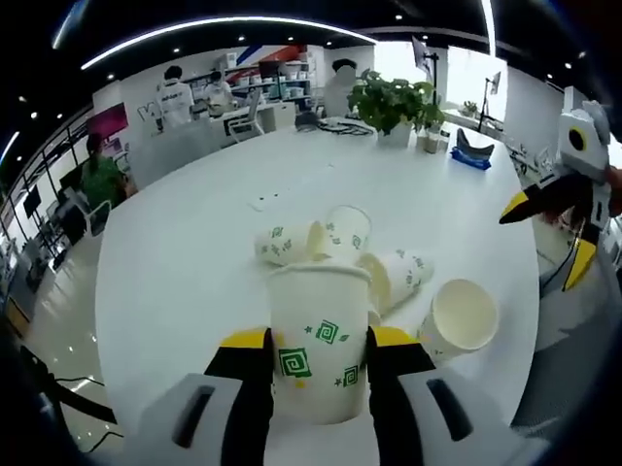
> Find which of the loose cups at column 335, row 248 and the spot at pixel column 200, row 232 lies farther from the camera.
the spot at pixel column 200, row 232
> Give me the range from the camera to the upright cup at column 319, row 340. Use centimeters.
8.3cm
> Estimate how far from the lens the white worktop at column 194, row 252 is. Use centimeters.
33.5cm
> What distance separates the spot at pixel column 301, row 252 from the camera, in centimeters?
25.0cm
